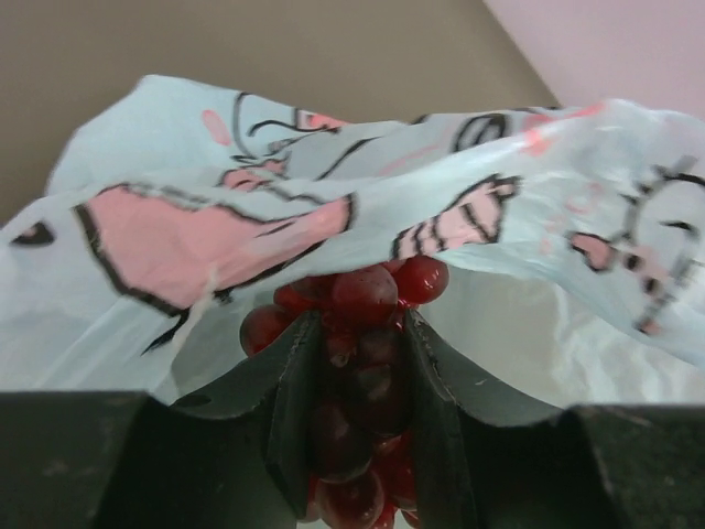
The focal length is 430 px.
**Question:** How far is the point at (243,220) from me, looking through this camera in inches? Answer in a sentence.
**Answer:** From where the picture was taken, the point at (243,220) is about 5 inches away.

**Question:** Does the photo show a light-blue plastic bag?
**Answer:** yes

